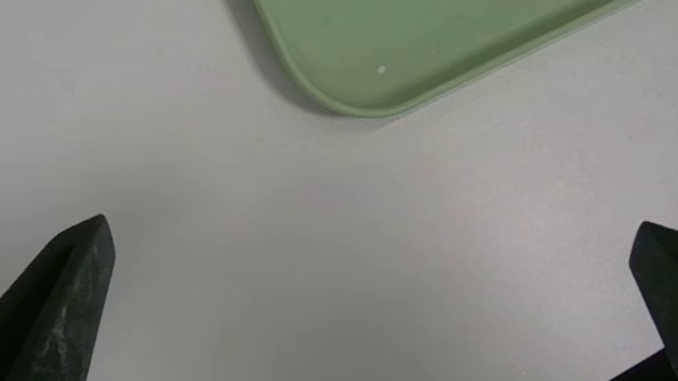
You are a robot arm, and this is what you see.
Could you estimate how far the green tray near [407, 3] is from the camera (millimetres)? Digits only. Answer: 265
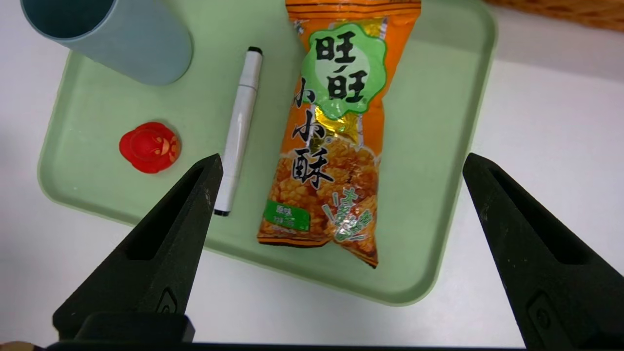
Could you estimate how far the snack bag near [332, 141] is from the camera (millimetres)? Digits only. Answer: 229
